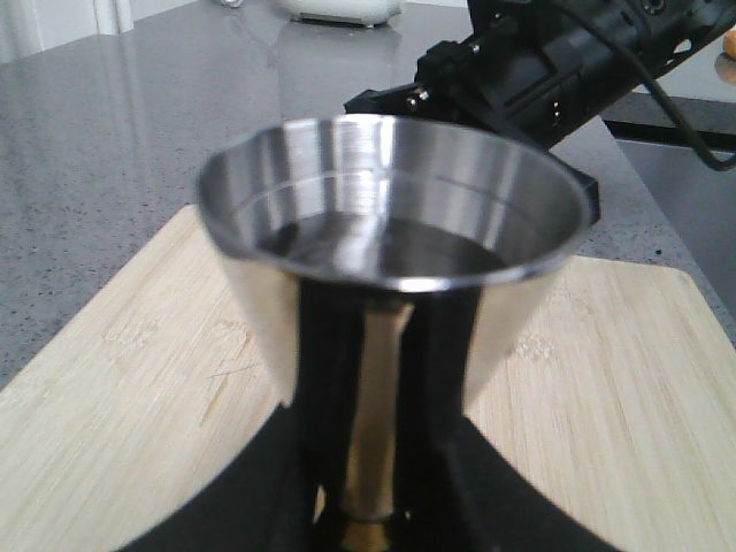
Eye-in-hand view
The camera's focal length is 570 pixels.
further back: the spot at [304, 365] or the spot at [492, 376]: spot at [492, 376]
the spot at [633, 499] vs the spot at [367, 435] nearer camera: spot at [367, 435]
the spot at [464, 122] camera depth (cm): 24.3
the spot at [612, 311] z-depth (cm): 26.6
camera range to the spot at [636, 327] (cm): 25.7
